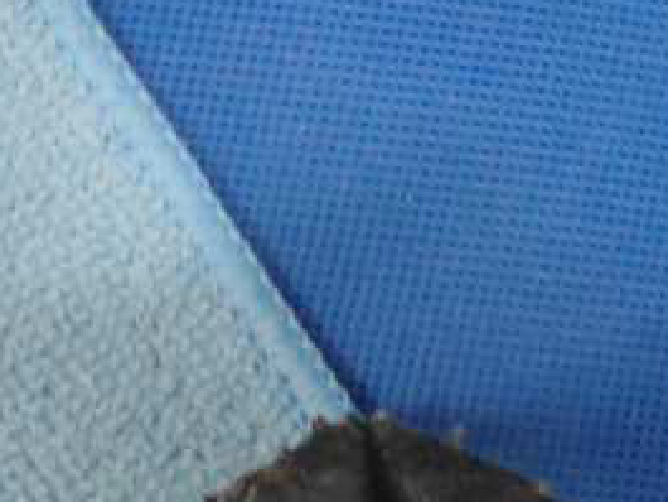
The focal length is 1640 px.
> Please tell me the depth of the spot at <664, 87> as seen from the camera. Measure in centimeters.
16.9 cm
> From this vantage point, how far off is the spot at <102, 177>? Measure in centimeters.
16.6 cm
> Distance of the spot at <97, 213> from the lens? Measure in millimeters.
161 mm
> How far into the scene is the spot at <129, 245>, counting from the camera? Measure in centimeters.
16.3 cm
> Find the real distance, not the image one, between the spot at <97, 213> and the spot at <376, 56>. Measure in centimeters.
3.7 cm
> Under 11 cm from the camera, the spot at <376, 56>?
no
